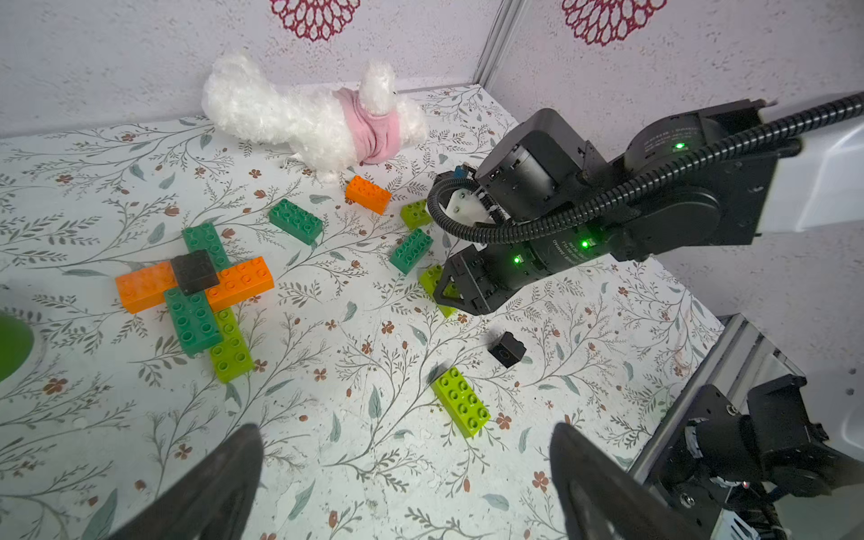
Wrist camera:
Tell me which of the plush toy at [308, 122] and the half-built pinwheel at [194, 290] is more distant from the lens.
The plush toy.

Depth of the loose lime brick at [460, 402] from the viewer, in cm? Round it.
34 cm.

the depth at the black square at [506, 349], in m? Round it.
0.38 m.

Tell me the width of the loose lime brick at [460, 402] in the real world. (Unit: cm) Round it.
4 cm.

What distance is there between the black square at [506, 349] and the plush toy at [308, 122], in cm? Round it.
37 cm.

